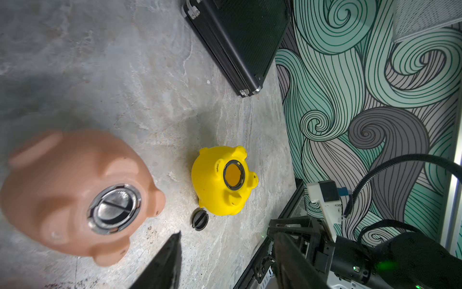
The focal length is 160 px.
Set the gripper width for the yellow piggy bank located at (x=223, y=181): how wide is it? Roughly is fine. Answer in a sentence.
Edge to edge, the yellow piggy bank located at (x=223, y=181) spans 5 inches.
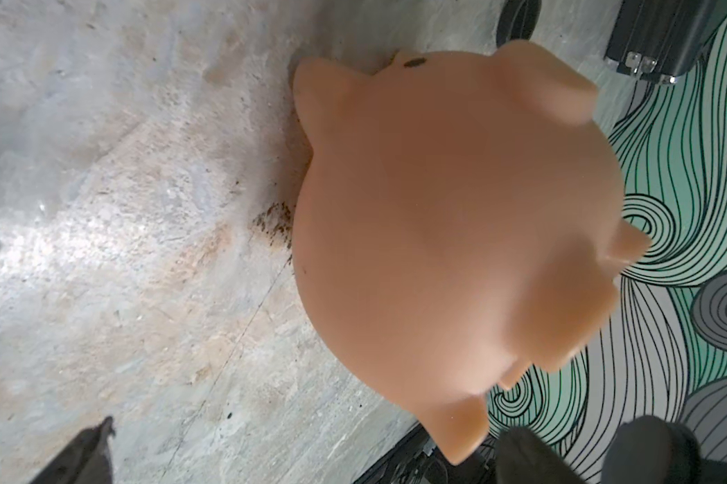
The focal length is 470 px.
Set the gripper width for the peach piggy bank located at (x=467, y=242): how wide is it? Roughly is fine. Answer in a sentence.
Edge to edge, the peach piggy bank located at (x=467, y=242) spans 5 inches.
